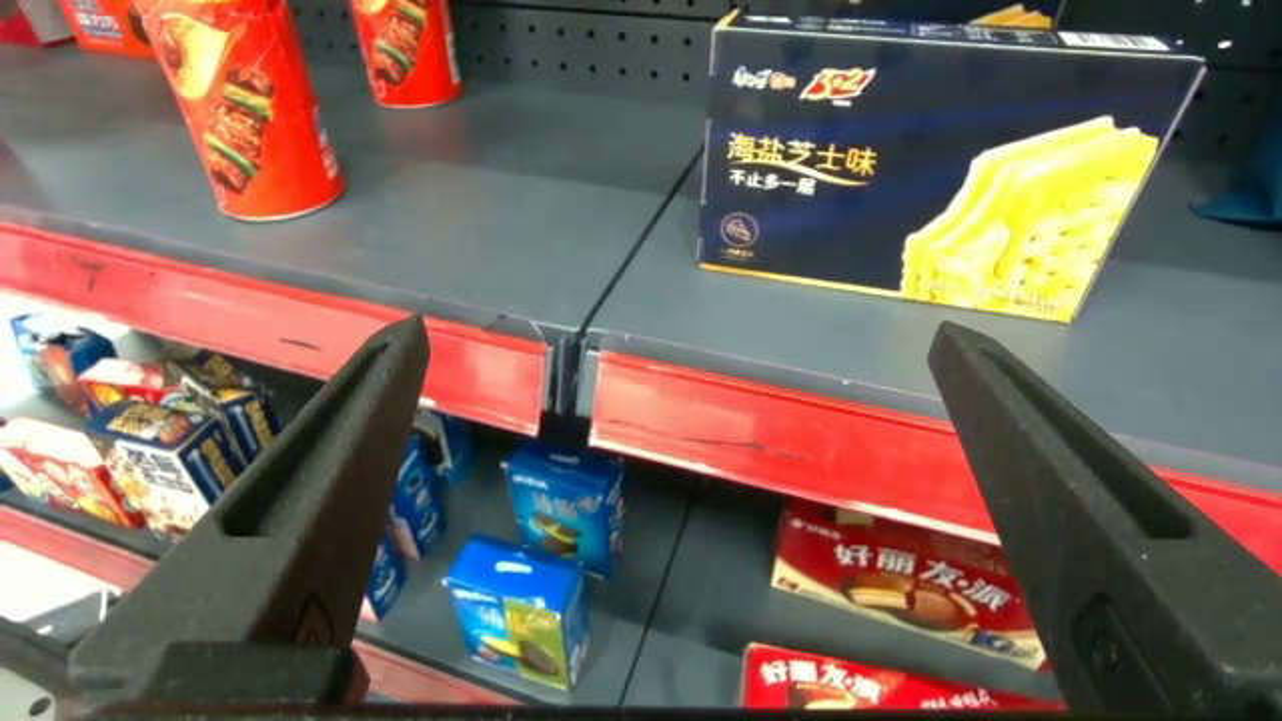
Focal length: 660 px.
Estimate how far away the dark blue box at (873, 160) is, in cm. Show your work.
Real size ≈ 16.7 cm
Opposite edges: (705, 147), (1144, 182)
Size in pixels = sqrt((1144 - 705)^2 + (182 - 147)^2) = 440 px
Depth = focal length * real size / size in pixels = 660 * 16.7 / 440 = 25.1 cm
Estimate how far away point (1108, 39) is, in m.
0.237
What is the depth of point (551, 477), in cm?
59.0
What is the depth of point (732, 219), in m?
0.299
